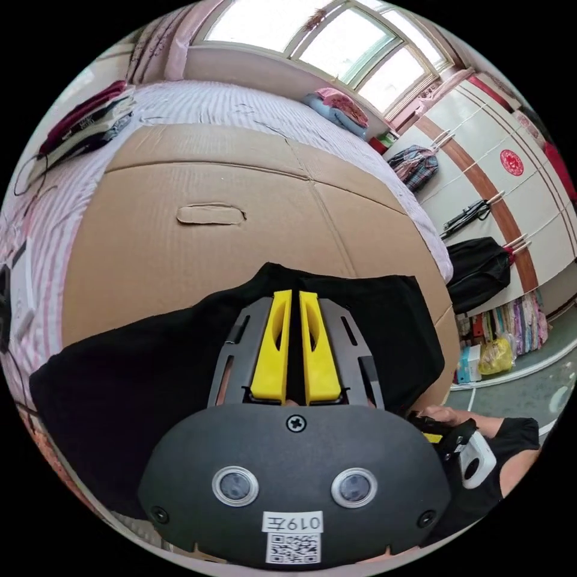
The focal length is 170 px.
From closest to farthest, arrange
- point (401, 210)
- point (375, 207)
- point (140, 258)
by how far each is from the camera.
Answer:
point (140, 258)
point (375, 207)
point (401, 210)

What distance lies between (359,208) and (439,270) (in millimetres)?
762

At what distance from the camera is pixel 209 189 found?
32.5cm

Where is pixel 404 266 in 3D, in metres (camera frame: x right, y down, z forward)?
(0.464, -0.109, 0.590)

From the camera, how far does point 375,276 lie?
1.516 feet

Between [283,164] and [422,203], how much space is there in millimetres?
3080

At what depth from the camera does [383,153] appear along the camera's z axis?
96.38 inches

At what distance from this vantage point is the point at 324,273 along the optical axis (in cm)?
37.7

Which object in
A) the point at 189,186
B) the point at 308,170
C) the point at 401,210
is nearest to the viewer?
the point at 189,186

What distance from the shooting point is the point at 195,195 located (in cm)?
30.4

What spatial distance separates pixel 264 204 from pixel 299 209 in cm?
10.1

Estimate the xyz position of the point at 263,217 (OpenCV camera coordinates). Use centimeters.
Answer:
(-6.0, -17.5, 36.2)

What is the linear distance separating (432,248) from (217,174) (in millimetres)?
1528

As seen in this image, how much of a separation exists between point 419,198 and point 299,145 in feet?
9.469

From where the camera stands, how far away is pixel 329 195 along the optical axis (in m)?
0.528

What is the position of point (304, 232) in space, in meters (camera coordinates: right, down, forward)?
(0.036, -0.149, 0.399)

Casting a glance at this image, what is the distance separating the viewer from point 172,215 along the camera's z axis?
0.880 feet

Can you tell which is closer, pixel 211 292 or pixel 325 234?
pixel 211 292

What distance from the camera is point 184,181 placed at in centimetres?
30.3

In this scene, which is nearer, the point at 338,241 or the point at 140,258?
the point at 140,258

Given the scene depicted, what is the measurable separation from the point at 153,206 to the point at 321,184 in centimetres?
53.0

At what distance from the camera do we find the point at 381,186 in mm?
935

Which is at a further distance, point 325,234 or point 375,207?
point 375,207
